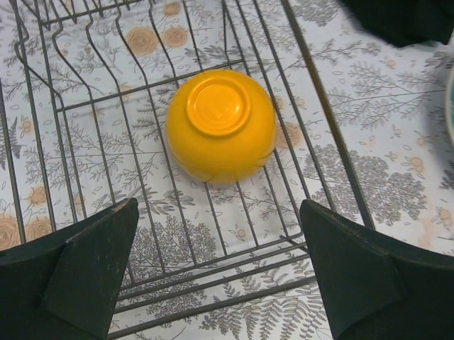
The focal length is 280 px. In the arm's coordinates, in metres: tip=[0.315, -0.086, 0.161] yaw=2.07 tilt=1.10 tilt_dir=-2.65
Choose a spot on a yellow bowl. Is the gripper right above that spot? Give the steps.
Yellow bowl: at (221, 124)
Going straight down, the gripper lands at: (218, 220)
Offset right in the picture ~ 0.003 m
Offset up in the picture ~ 0.072 m
Picture right, in the arm's axes = (cos(yaw), sin(yaw)) = (cos(2.07), sin(2.07)) = (-0.479, 0.878)
Picture up, in the arm's axes = (-sin(yaw), cos(yaw)) = (-0.878, -0.479)
Move = offset right * picture right + offset up * picture up = 0.003 * (-0.479, 0.878) + 0.072 * (-0.878, -0.479) = (-0.065, -0.032) m
Goal = tip + move = (0.315, -0.086) + (-0.065, -0.032) = (0.250, -0.118) m
Length of the move = sqrt((-0.065)**2 + (-0.032)**2) = 0.072 m
Lined up (within 0.02 m)? 0.072 >= 0.02, so no
